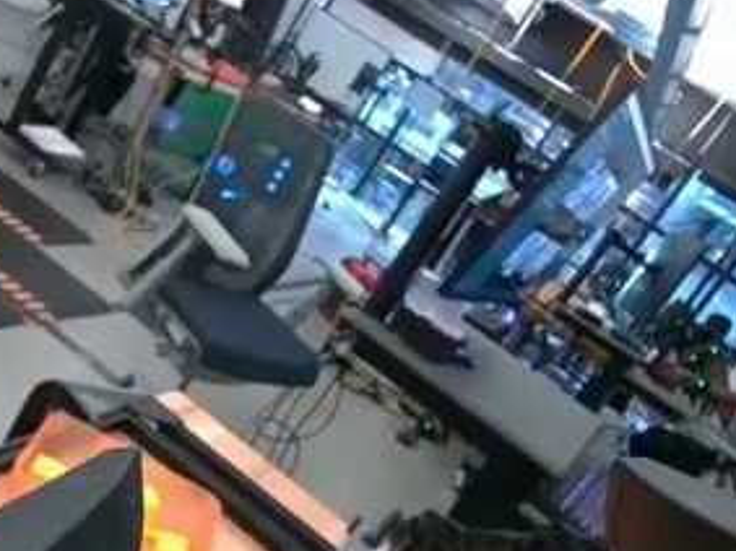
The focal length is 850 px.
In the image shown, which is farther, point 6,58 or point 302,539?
point 6,58

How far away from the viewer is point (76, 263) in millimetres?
3589

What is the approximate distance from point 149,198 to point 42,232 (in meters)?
1.167

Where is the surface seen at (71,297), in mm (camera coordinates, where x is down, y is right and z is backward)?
(87, -1174, -3261)

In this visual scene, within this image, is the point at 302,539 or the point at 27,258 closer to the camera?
the point at 302,539

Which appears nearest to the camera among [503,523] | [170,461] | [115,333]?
[170,461]

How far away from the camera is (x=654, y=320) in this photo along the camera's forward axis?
16.064 feet

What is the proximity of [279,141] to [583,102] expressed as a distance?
303.1cm

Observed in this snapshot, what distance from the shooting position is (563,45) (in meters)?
5.298

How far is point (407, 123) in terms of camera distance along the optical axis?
17.044 feet

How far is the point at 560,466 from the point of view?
1.367 metres

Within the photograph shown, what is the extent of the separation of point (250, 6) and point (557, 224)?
401.9cm

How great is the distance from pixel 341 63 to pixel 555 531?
199.14 inches

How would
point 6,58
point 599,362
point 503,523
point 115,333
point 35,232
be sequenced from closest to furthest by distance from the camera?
point 503,523 → point 115,333 → point 35,232 → point 599,362 → point 6,58

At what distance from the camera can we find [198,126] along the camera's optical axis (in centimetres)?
489.7

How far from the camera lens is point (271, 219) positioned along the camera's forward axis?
2694mm

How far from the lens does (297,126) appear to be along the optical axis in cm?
265.9

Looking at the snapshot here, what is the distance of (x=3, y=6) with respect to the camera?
5.844 metres

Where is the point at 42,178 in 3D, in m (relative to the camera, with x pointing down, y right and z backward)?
(-0.507, -1.692, -4.319)

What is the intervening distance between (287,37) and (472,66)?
1.139 meters

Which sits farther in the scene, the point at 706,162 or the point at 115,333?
the point at 706,162

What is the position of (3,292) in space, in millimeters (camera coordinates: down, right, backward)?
(59, -1317, -2959)

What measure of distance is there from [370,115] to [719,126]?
2044 millimetres
